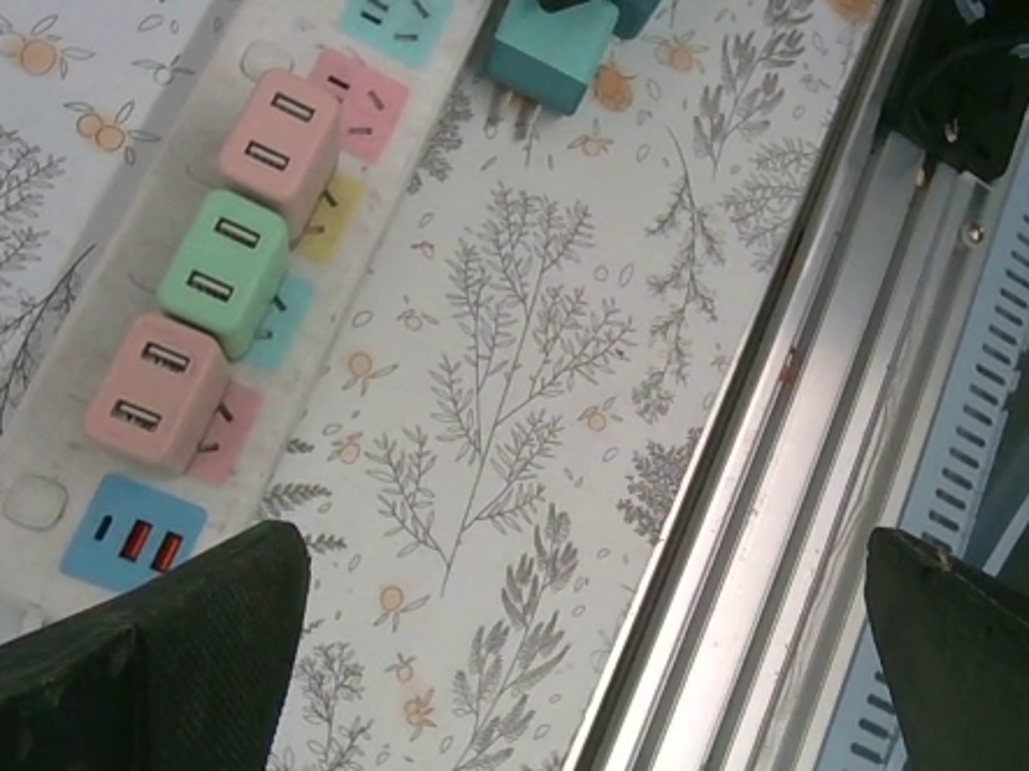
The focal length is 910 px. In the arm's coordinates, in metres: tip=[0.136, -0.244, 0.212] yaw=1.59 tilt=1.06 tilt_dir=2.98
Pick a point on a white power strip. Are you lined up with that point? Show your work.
White power strip: at (59, 507)
Spot straight below the gripper: (424, 561)
Error right in the image ≈ -0.119 m
Error up in the image ≈ 0.015 m
Image right, in the arm's axes = (cos(yaw), sin(yaw)) = (cos(1.59), sin(1.59)) = (-0.019, 1.000)
Image up, in the arm's axes = (-sin(yaw), cos(yaw)) = (-1.000, -0.019)
Move = error right · image right + error up · image up = -0.119 · (-0.019, 1.000) + 0.015 · (-1.000, -0.019) = (-0.013, -0.119) m
Target = tip + move = (0.136, -0.244) + (-0.013, -0.119) = (0.123, -0.363) m
Length of the move = √((-0.013)² + (-0.119)²) = 0.120 m
Lined up (within 0.02 m)? 0.120 ≥ 0.02, so no
